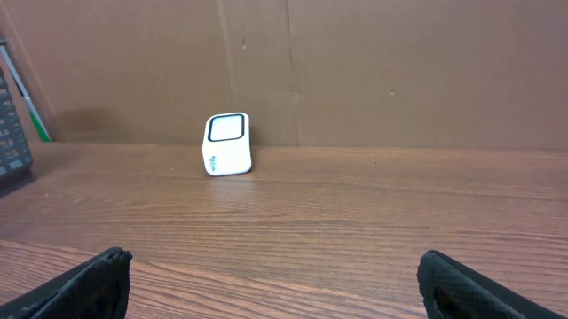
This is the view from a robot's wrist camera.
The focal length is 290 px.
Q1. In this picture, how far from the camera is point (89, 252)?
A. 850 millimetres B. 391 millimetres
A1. B. 391 millimetres

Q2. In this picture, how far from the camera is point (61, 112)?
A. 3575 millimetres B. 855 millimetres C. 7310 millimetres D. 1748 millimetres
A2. B. 855 millimetres

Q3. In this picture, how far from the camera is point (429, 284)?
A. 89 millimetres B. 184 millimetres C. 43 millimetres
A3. A. 89 millimetres

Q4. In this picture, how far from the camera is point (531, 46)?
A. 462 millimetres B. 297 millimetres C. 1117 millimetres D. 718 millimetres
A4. A. 462 millimetres

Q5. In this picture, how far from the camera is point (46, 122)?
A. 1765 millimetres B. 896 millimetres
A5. B. 896 millimetres

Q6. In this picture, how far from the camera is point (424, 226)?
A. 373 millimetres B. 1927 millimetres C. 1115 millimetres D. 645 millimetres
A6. A. 373 millimetres

